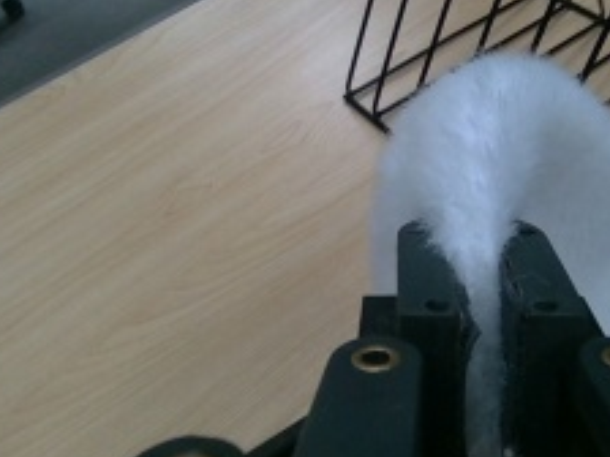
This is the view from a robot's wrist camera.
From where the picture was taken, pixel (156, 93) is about 18 in away.
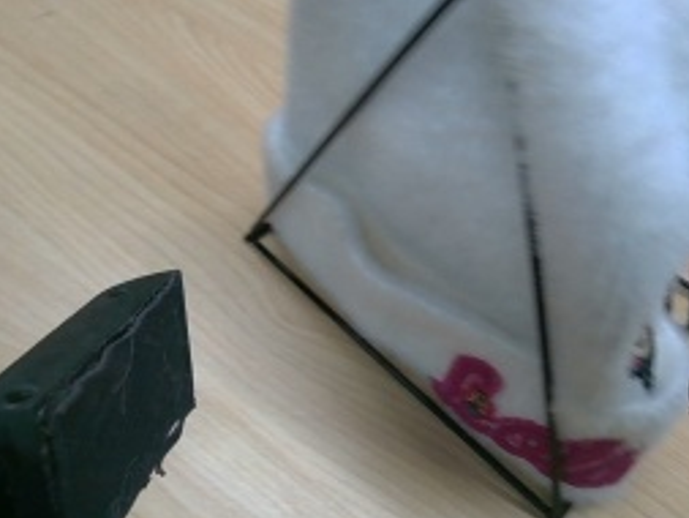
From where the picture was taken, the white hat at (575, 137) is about 5 in away.
